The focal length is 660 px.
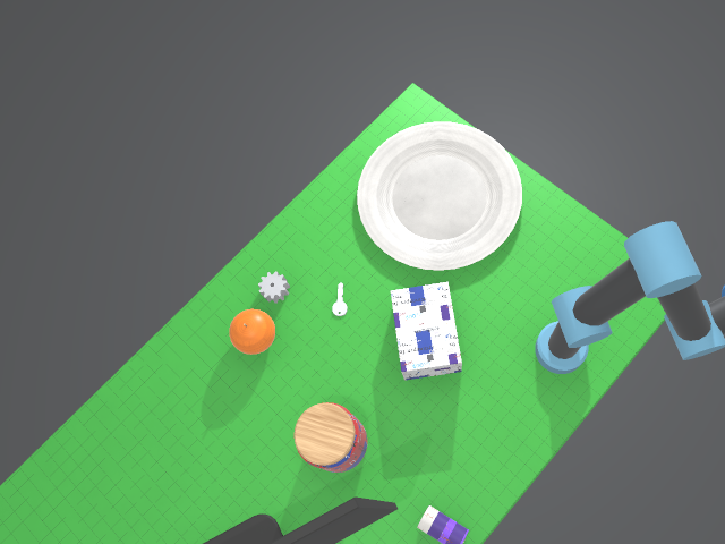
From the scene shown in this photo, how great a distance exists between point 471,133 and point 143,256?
1228 mm

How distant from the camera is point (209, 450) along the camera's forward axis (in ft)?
3.18

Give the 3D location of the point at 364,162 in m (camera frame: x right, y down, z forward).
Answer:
(0.004, -0.182, 1.099)

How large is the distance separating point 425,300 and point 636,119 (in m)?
1.31

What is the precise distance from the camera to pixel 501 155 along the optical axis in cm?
105.3

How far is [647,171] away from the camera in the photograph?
185.4 cm

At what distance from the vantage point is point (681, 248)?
0.62 meters

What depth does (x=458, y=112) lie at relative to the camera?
2.00m

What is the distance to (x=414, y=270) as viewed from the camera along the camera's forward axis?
102.2 cm

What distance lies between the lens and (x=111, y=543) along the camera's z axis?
0.94 meters

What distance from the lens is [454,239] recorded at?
102.5 cm

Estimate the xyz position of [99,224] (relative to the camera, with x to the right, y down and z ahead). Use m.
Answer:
(-0.786, -0.141, 2.026)

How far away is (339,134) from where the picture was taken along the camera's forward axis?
2.03 metres

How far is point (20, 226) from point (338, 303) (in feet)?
4.76

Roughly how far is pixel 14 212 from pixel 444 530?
1768 millimetres

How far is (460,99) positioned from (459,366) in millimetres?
1290

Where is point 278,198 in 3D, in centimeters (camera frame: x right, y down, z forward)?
(-24.9, -21.7, 197.8)
